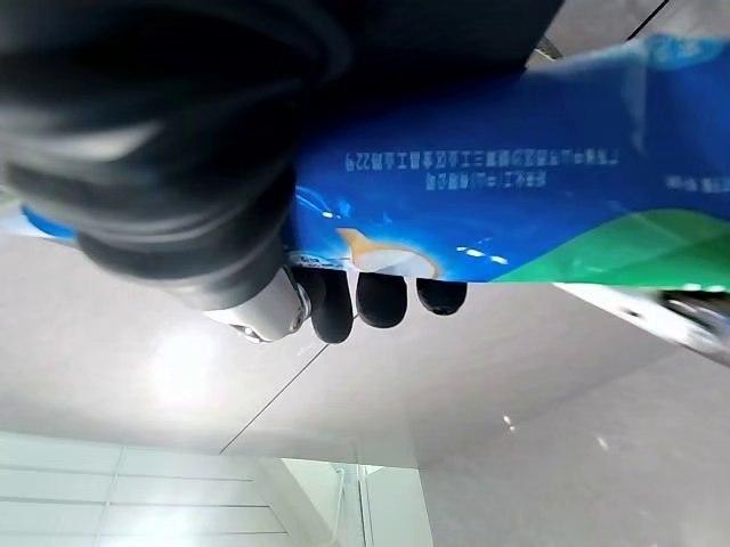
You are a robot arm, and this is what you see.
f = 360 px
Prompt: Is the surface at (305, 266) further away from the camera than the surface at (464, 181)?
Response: Yes.

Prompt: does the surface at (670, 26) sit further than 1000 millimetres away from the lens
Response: No.

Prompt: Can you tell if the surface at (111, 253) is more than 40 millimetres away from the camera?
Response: Yes.

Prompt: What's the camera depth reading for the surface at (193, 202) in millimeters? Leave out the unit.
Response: 60

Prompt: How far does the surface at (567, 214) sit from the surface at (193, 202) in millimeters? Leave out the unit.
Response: 69

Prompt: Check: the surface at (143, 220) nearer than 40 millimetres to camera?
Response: No.

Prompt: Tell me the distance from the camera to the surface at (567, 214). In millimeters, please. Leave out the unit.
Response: 70

